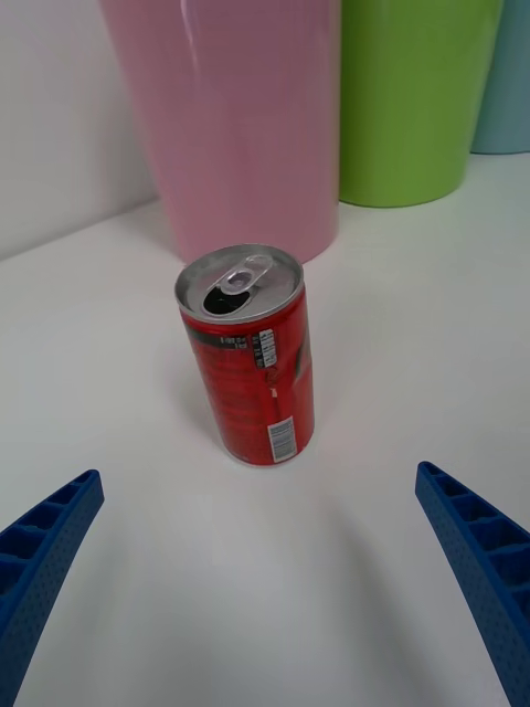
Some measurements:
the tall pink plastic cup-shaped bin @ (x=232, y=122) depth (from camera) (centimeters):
27
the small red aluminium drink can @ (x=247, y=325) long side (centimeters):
11
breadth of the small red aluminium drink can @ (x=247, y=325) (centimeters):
5
